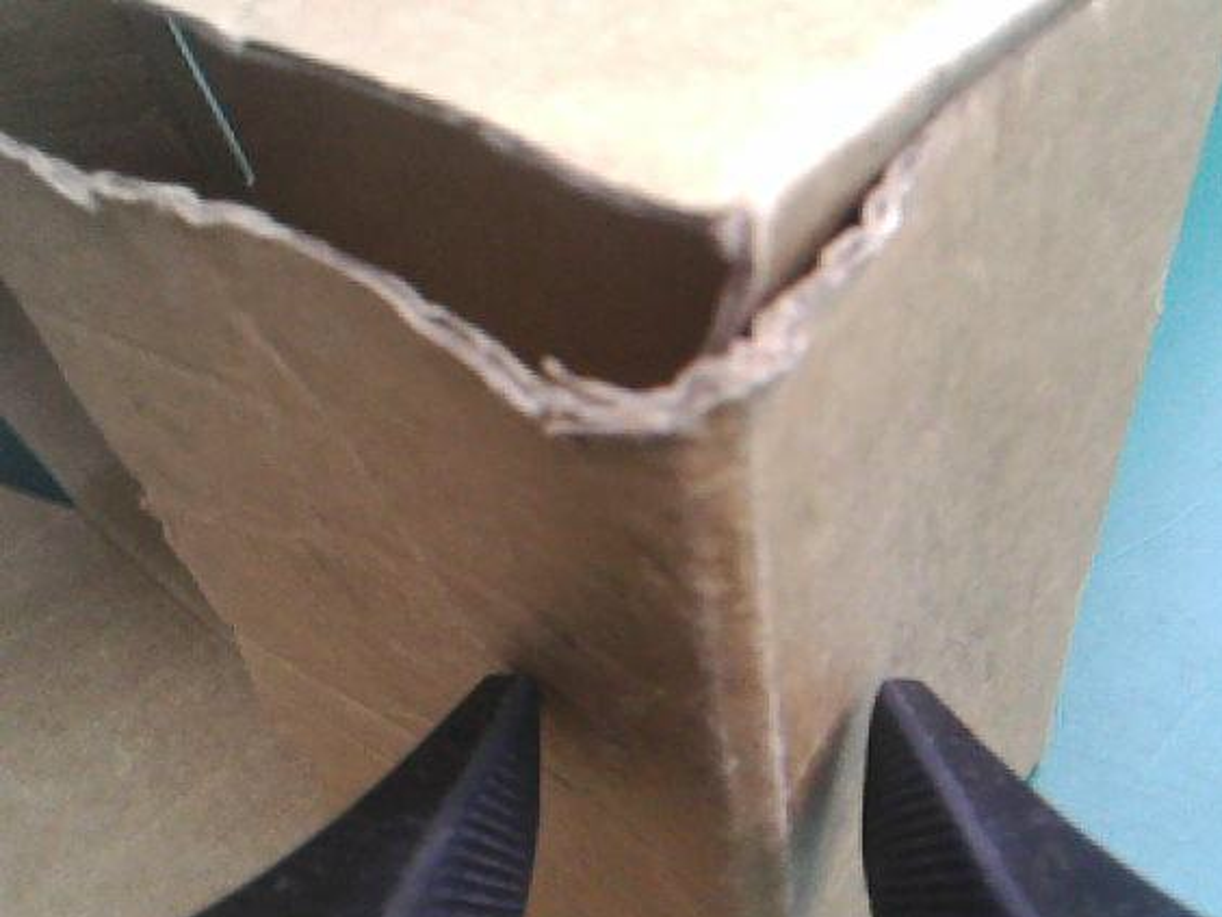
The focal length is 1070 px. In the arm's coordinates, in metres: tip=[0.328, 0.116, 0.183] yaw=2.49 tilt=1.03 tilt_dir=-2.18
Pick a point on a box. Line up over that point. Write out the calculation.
Box: at (382, 402)
Spot straight below the gripper: (703, 751)
Offset right in the picture: about -0.028 m
Offset up in the picture: about 0.015 m
Picture right, in the arm's axes = (cos(yaw), sin(yaw)) = (cos(2.49), sin(2.49)) = (-0.795, 0.606)
Picture up, in the arm's axes = (-sin(yaw), cos(yaw)) = (-0.606, -0.795)
Move = offset right * picture right + offset up * picture up = -0.028 * (-0.795, 0.606) + 0.015 * (-0.606, -0.795) = (0.013, -0.029) m
New position = tip + move = (0.328, 0.116) + (0.013, -0.029) = (0.341, 0.087) m
Distance to move = sqrt(0.013^2 + (-0.029)^2) = 0.032 m
Already lined up (within 0.02 m)? 0.032 >= 0.02, so no
